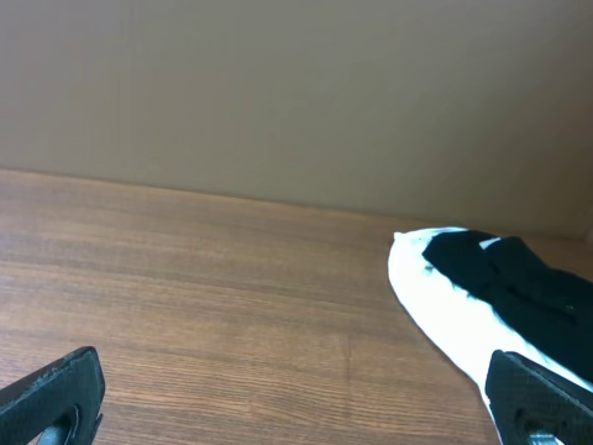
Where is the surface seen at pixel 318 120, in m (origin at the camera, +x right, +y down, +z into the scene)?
(0.031, -0.145, 0.569)

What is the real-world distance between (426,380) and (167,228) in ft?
1.147

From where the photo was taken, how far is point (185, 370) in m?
0.315

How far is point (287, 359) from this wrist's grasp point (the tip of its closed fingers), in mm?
256

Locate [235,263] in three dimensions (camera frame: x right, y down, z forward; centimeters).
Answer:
(-6.9, 4.7, 45.8)

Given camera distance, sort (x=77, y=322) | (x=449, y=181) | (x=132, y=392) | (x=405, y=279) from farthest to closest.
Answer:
(x=449, y=181), (x=405, y=279), (x=77, y=322), (x=132, y=392)

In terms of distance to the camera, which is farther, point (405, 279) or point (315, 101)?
point (315, 101)

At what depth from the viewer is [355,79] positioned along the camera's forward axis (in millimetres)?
541

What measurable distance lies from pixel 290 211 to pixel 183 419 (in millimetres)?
361

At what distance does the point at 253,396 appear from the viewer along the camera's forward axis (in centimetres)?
30.1

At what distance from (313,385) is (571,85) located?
1.726ft

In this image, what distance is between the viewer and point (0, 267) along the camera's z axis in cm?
40.3

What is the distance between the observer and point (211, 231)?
51.6 centimetres

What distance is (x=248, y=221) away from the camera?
21.76 inches

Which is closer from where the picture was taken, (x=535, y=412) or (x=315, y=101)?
(x=535, y=412)

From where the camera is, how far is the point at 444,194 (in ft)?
2.033

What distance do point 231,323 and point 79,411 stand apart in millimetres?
288

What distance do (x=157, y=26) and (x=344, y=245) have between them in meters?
0.372

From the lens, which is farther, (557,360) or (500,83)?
(500,83)

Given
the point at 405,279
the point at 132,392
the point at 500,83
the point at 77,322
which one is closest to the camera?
the point at 132,392

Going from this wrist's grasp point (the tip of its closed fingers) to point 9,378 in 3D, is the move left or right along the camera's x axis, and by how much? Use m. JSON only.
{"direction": "left", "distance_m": 0.208}

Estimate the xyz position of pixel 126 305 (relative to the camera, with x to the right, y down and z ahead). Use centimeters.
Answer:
(-15.7, 7.7, 37.3)

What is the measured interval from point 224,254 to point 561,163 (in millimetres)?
511

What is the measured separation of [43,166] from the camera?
61.5 centimetres

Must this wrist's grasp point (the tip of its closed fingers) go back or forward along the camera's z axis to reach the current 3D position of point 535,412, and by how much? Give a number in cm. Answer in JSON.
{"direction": "back", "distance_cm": 1.8}

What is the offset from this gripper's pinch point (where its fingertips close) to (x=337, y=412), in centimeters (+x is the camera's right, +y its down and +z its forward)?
(2.9, 10.6, 20.2)

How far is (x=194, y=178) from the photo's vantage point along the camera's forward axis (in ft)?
2.028
